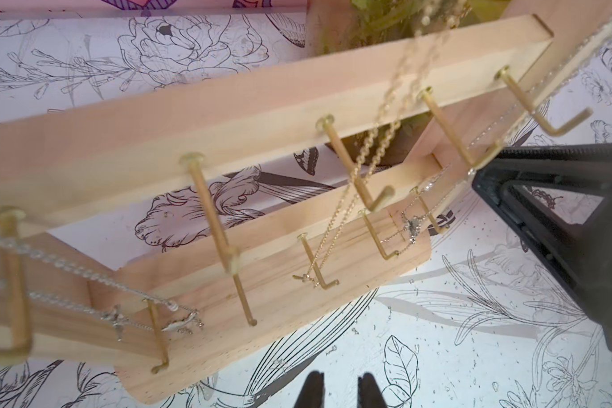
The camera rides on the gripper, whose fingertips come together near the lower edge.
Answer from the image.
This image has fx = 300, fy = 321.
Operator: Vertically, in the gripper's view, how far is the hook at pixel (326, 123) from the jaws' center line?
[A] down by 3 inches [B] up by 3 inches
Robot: B
